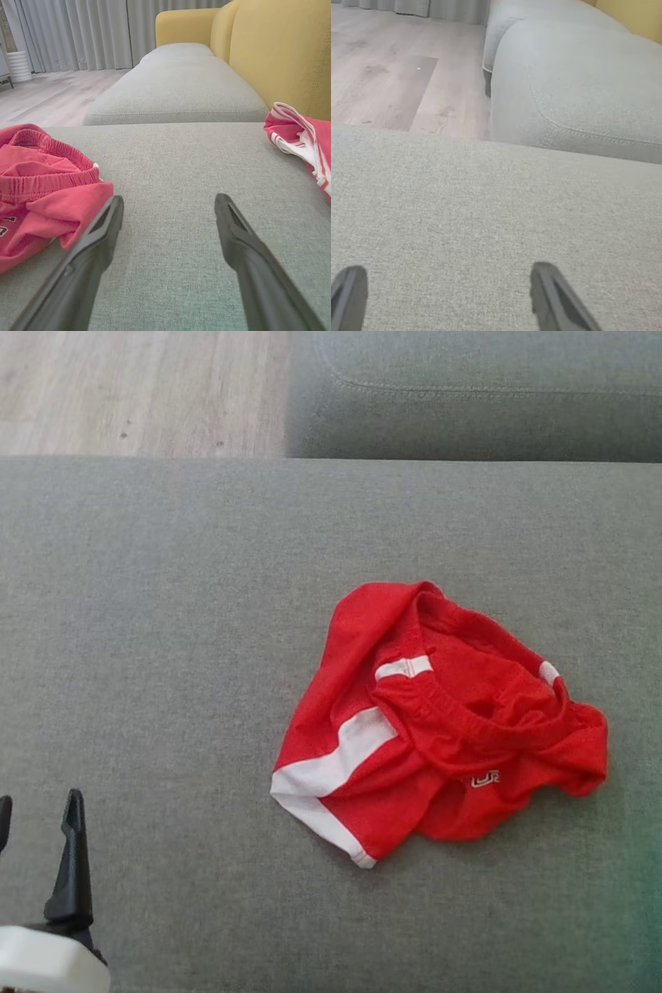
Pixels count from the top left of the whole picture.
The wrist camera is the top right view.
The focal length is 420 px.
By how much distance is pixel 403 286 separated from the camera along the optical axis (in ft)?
0.794

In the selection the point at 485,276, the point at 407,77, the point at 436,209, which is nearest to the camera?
the point at 485,276

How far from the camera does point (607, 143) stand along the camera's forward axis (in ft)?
2.309

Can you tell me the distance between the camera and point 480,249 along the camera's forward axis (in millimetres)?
286

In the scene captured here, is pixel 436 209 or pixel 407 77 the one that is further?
pixel 407 77

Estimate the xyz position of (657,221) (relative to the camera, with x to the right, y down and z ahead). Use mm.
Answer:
(131, 47, 358)

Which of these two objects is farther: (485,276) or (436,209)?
(436,209)

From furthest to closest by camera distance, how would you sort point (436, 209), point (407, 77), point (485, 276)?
1. point (407, 77)
2. point (436, 209)
3. point (485, 276)

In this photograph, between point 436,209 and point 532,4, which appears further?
point 532,4

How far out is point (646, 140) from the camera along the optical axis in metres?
0.712

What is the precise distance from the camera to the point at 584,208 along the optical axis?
1.176 feet

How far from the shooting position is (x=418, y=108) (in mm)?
1670

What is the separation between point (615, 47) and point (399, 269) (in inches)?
44.32

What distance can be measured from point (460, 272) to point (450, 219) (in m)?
0.059

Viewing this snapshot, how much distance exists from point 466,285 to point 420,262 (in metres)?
0.034

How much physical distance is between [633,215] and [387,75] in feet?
5.971

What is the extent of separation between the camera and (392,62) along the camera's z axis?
87.71 inches

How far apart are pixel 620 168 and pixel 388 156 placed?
239 millimetres

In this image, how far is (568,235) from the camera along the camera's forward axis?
0.319 metres

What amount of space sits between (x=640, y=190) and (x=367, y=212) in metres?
0.253

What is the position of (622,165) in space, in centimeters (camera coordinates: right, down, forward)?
(13.3, 0.2, 47.7)

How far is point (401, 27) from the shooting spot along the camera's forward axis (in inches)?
123.64

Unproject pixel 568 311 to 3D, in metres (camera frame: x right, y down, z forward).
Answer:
(0.015, 0.031, 0.087)
